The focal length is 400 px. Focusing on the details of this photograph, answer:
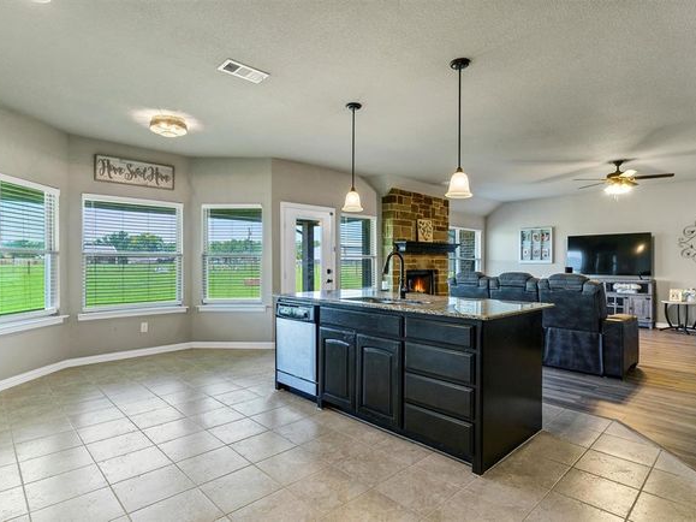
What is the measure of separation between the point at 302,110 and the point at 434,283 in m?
4.69

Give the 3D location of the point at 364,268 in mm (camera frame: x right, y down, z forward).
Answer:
(290, 134, 6773)

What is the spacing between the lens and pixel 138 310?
512cm

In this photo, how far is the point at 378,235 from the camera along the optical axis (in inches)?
272

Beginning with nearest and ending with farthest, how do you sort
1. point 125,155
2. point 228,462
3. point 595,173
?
point 228,462 → point 125,155 → point 595,173

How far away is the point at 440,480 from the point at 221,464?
131 cm

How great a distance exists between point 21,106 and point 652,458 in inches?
229

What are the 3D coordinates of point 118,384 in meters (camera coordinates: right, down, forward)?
(-2.28, 1.23, 3.99)

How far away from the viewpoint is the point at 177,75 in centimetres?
313

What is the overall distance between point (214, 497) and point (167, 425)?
1.12 m

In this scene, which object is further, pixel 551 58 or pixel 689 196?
pixel 689 196

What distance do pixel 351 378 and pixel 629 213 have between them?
7.51 metres

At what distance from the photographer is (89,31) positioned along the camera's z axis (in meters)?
2.56

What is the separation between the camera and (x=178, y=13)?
7.74ft

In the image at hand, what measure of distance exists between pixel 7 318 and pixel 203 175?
2.70 m

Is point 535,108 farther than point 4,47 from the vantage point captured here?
Yes

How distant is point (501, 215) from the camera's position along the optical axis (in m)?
9.71

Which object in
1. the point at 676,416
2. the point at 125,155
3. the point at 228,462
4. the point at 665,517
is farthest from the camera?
the point at 125,155

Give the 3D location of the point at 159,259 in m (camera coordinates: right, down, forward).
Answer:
(-2.49, -0.02, 5.29)

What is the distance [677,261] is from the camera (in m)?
7.23

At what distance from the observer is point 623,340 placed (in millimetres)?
4011

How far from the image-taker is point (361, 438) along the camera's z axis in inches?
110
